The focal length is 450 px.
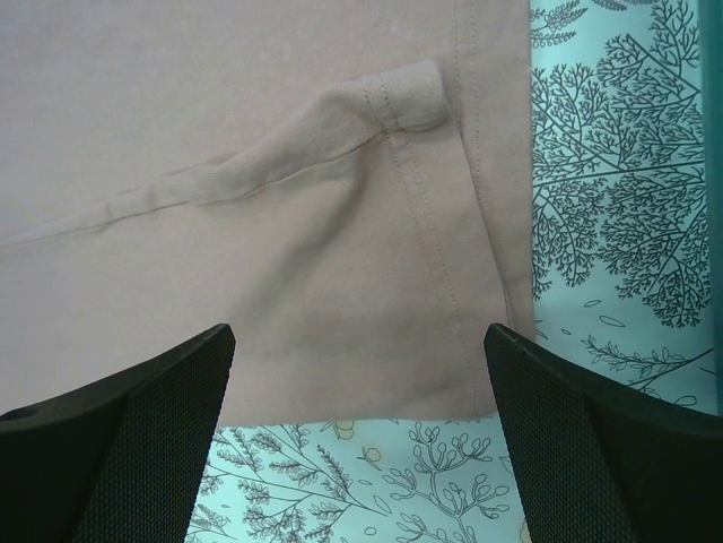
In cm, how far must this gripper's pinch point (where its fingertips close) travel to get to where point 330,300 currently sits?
5.0

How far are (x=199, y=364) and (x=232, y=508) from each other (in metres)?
0.159

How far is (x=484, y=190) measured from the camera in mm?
167

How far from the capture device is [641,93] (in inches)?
5.82

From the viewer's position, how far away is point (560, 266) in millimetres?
166

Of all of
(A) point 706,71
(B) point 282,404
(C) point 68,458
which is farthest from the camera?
(B) point 282,404

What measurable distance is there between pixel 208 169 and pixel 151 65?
60mm

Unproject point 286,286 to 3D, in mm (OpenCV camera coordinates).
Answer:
(-34, 5, 202)

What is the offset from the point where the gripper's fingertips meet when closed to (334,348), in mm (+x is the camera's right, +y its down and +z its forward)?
(-11, 13, 51)

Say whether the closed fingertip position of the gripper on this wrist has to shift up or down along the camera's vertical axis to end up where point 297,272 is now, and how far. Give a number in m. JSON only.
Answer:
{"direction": "up", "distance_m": 0.021}

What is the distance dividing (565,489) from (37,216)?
276 mm

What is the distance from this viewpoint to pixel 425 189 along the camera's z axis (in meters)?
0.171

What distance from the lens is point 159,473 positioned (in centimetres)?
9.6

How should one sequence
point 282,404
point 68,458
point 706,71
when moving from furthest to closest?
point 282,404, point 706,71, point 68,458

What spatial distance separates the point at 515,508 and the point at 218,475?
151 mm

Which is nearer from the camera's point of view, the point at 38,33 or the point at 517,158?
the point at 517,158

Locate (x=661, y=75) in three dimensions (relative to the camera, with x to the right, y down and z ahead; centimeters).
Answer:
(9.9, -6.7, 14.5)

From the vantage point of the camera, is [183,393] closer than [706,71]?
Yes

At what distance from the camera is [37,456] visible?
0.198ft

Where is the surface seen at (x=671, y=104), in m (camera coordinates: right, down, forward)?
(0.103, -0.057, 0.146)

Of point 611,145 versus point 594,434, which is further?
point 611,145

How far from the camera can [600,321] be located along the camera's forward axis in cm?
16.5

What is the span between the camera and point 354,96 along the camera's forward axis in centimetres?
14.9

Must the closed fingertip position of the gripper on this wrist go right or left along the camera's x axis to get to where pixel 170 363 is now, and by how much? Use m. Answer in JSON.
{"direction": "left", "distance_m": 0.044}

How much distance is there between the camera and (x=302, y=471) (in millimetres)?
219

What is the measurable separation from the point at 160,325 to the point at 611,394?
208mm

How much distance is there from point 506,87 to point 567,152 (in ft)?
0.105
